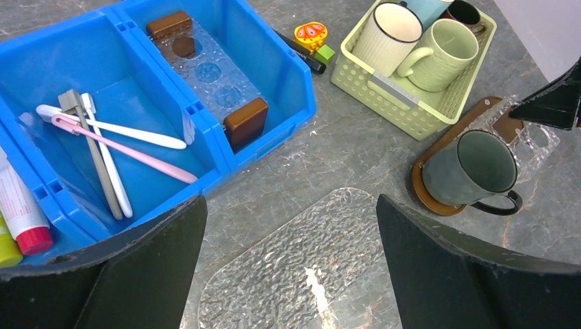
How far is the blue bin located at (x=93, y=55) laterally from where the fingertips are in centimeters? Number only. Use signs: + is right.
-25.0

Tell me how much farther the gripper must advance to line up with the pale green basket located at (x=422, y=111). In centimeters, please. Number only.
26.5

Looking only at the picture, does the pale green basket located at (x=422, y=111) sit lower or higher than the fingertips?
Higher

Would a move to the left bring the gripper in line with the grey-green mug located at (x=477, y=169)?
Nope

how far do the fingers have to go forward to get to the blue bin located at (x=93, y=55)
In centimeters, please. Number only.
26.3

